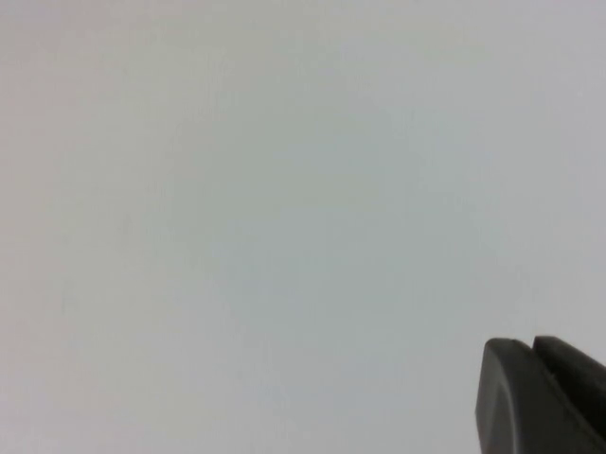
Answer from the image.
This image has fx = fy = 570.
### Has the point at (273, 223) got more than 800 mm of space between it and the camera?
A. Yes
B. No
B. No

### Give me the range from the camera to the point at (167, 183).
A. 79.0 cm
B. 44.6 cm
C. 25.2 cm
B. 44.6 cm

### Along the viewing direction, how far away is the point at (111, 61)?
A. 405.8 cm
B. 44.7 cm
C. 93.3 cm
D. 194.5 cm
B. 44.7 cm

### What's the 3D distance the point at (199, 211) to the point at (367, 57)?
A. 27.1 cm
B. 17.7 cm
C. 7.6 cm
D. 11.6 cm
B. 17.7 cm

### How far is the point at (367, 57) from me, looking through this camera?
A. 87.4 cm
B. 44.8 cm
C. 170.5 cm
B. 44.8 cm

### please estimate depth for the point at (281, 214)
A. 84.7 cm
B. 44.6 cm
B. 44.6 cm

